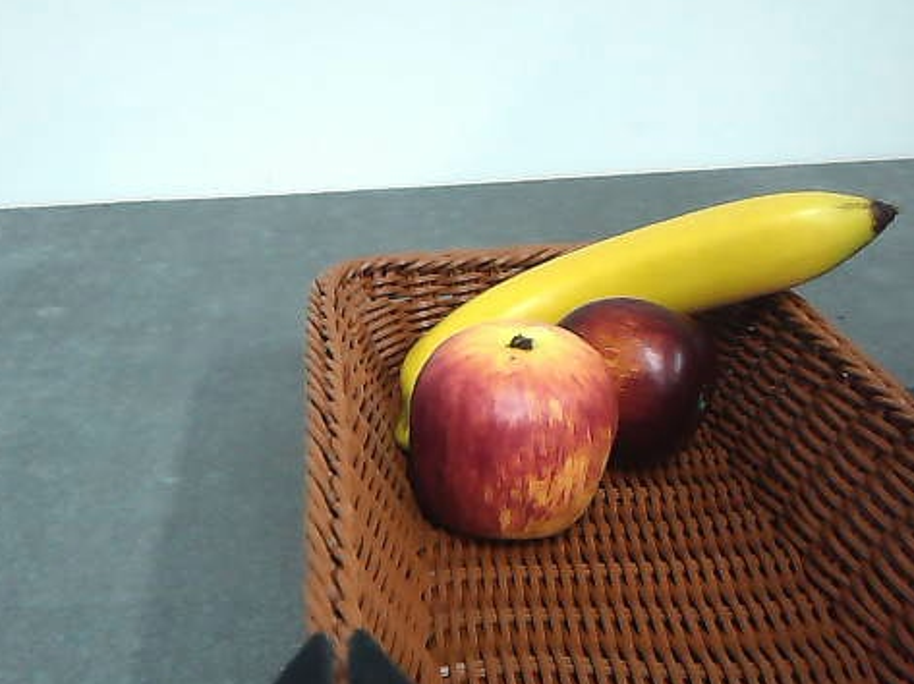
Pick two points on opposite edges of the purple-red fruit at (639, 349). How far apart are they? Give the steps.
Real size ≈ 5.6 cm
Edges: (620, 301), (677, 438)
Size in pixels = √((677 − 620)² + (438 − 301)²) = 148 px
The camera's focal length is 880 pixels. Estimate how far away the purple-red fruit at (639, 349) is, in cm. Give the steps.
Depth = focal length × real size / size in pixels = 880 × 5.6 / 148 = 33.3 cm
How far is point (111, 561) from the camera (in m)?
0.330
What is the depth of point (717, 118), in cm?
68.3
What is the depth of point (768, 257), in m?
0.334
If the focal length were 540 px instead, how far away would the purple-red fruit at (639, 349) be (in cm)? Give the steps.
Depth = focal length × real size / size in pixels = 540 × 5.6 / 148 = 20.4 cm
